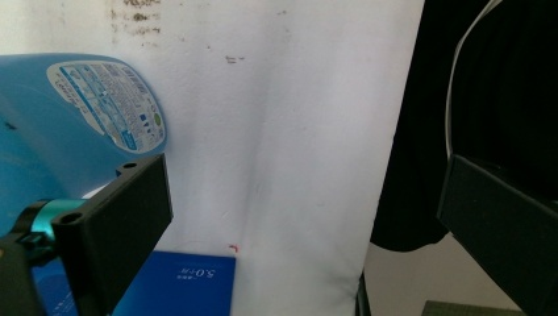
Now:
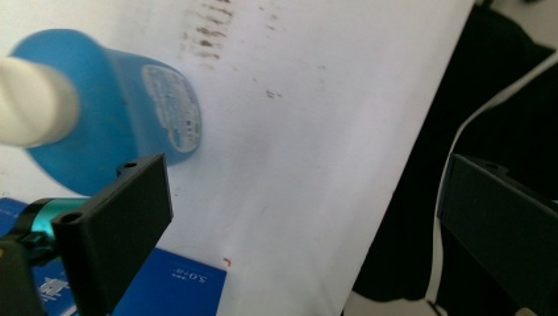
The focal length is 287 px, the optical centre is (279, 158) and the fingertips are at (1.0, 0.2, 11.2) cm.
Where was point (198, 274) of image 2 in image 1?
[205, 269]
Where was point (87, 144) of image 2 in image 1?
out of view
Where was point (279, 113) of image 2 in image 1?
[247, 79]
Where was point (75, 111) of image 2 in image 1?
out of view
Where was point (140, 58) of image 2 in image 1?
[46, 57]
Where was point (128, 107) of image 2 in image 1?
[20, 130]
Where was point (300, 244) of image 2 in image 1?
[305, 214]
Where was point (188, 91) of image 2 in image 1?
[135, 79]
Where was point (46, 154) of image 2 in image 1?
out of view
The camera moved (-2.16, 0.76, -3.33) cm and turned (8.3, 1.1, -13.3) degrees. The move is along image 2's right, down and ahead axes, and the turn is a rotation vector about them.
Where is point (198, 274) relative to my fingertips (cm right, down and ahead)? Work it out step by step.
In image 1: (205, 269)
Lens distortion: small
Without the rotation = (205, 269) rotated by (-8.3, -1.1, 13.3) degrees = (164, 298)
Disparity in x = 164 - 198 = -34 px
Pixels from centre = 164 - 279 = -115 px
Depth = (focal length · move right - pixels from centre · move ahead) / disparity = (287 · (-2.16) - (-115) · (-3.33)) / (-34) = (-619.92 - 382.95) / (-34) = -1002.87 / (-34) = 29.5 cm
Right of the camera ≈ -8.4 cm
Down from the camera ≈ 12.0 cm
From the fingertips = (right, down, depth) - fingertips = (-8.4, 12.0, 29.5) - (1.0, 0.2, 11.2) = (-9.4, 11.8, 18.3) cm
Would the fingertips close on that exact spot? no
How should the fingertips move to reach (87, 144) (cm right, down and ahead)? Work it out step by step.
In image 1: out of view, so can't triangulate
Depth ≈ 13.0 cm
Right of the camera = (x - centre x) · depth / focal length = (87 - 279) · 13.0 / 287 = -8.7 cm
Down from the camera = (y - centre y) · depth / focal length = (144 - 158) · 13.0 / 287 = -0.6 cm
From the fingertips = (right, down, depth) - fingertips = (-8.7, -0.6, 13.0) - (1.0, 0.2, 11.2) = (-9.7, -0.8, 1.8) cm
Would the fingertips close on that exact spot? no
